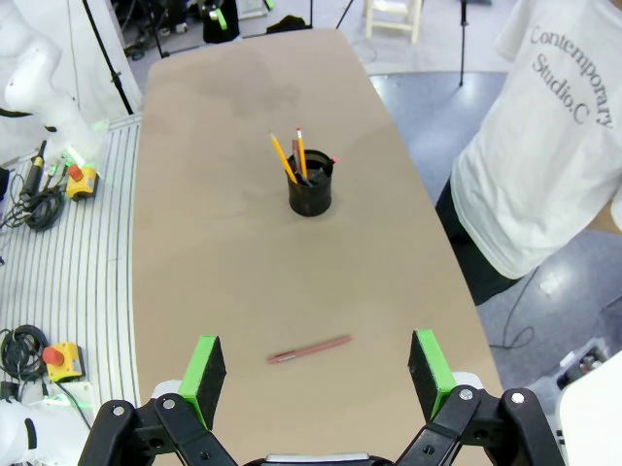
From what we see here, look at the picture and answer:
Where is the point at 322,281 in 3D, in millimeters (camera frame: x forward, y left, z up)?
(605, -19, -67)

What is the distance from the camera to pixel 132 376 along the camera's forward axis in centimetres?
65.1

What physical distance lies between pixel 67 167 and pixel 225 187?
57.6 centimetres

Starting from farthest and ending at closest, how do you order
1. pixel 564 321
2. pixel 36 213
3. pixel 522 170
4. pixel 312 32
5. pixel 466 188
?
1. pixel 564 321
2. pixel 312 32
3. pixel 36 213
4. pixel 466 188
5. pixel 522 170

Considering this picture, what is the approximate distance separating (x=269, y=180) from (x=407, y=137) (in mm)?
1566

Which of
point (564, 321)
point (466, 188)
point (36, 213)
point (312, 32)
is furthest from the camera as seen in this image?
point (564, 321)

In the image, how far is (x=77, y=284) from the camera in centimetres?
74.4

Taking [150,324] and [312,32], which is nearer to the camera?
[150,324]

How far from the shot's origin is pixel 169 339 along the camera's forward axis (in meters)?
0.558

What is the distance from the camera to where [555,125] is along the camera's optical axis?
456 millimetres

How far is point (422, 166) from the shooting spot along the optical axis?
6.319ft

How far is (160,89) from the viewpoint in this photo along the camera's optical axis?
0.856 m

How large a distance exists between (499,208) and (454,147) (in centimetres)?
153.0

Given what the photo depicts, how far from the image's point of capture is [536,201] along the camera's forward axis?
0.556 meters

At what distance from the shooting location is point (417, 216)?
66.2 cm

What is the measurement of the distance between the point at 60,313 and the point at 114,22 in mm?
2871

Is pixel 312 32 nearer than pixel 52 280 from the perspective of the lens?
No

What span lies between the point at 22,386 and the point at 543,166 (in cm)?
121.0

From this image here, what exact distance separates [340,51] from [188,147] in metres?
0.519

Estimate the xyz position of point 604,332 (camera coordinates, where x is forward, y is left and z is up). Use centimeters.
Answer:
(141.9, -161.3, -49.9)

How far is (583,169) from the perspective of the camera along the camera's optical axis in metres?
0.434

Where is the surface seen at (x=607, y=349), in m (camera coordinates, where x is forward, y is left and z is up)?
(1.366, -1.614, -0.583)
